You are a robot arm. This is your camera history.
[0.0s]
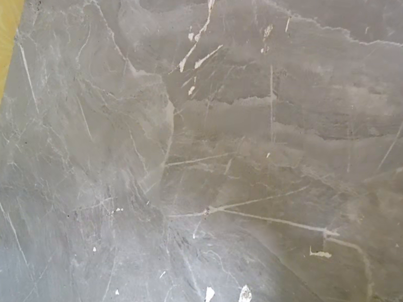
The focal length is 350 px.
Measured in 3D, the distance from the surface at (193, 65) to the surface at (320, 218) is fourteen centimetres.
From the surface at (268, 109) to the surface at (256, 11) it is six centimetres.
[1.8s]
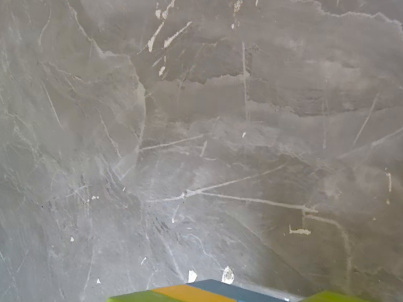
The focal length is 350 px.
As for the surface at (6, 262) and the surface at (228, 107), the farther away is the surface at (6, 262).
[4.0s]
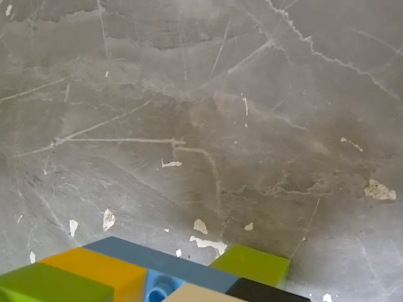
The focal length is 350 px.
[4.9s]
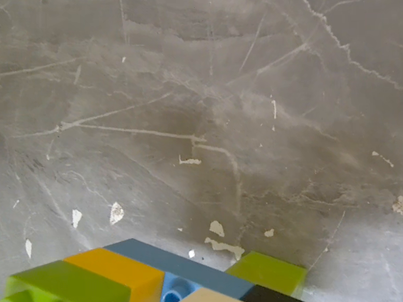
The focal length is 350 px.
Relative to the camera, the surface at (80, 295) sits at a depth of twelve centimetres.
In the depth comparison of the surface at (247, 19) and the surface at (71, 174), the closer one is the surface at (247, 19).
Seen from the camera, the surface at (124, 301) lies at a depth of twelve centimetres.
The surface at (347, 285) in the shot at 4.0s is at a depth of sixteen centimetres.
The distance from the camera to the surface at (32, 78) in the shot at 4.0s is twenty-eight centimetres.
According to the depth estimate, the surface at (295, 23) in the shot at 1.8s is nineteen centimetres from the camera.
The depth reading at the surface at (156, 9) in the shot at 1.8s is twenty-seven centimetres.
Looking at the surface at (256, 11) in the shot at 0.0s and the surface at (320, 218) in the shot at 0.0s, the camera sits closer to the surface at (320, 218) in the shot at 0.0s.
